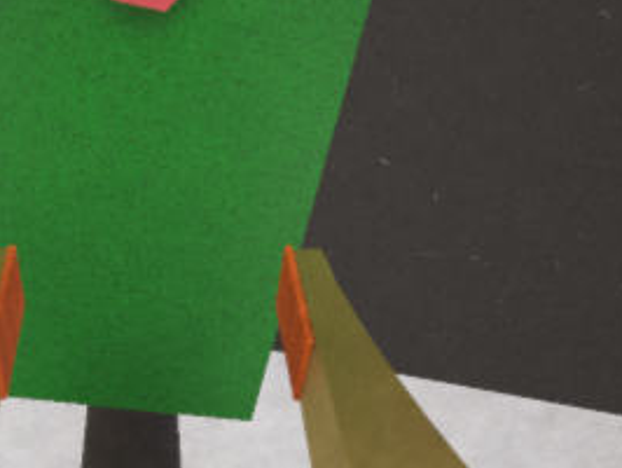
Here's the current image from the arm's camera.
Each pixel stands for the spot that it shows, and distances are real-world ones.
1. From point (422, 368), how far is point (1, 22)? No need to be exact. Use a full sentence.
Point (422, 368) and point (1, 22) are 0.25 metres apart.
2. How far is point (1, 22) from me, looking through this camera? No need to be exact. Use a full sentence.
The distance between the lens and point (1, 22) is 0.23 metres.
3. Could you estimate how far point (309, 12) is from the camera? No need to be exact. Use a full sentence.
In camera coordinates, point (309, 12) has a depth of 0.26 metres.
4. Depth of point (101, 108) from the viewer? No need to be exact. Use a full sentence.
Point (101, 108) sits 0.26 metres from the camera.
5. How far into the scene is point (422, 368), counting from the camera? No need to be exact. Use a full sentence.
From the viewpoint of this photo, point (422, 368) is 0.36 metres away.
6. Length of the straight line joining point (309, 12) and point (101, 108)? No need to be exact. Use a full sentence.
The segment joining point (309, 12) and point (101, 108) has a length of 0.09 metres.
